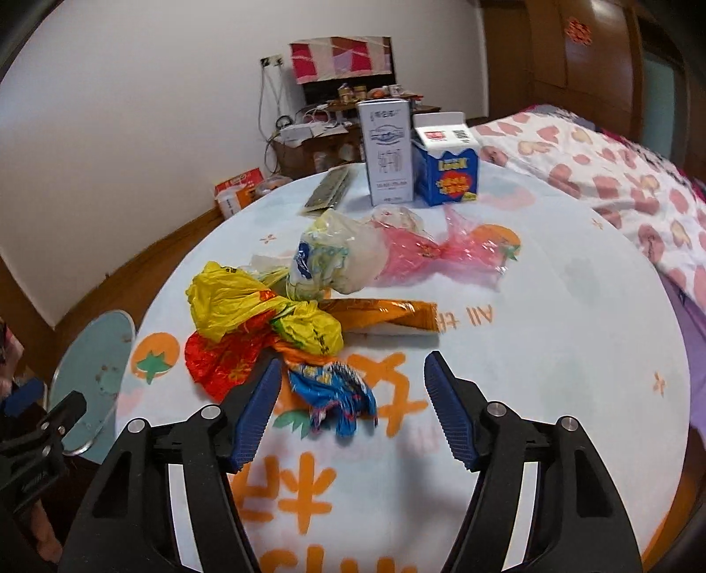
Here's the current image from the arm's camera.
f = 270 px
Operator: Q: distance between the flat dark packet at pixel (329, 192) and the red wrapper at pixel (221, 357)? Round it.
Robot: 25 cm
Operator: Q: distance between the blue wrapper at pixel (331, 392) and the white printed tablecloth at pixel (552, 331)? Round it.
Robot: 16 cm
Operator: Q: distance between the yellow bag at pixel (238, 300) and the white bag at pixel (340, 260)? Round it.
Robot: 7 cm
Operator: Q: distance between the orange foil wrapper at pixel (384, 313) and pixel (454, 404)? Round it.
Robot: 10 cm
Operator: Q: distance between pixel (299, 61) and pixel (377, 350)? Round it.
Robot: 205 cm
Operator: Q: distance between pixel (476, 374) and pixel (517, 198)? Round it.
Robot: 26 cm
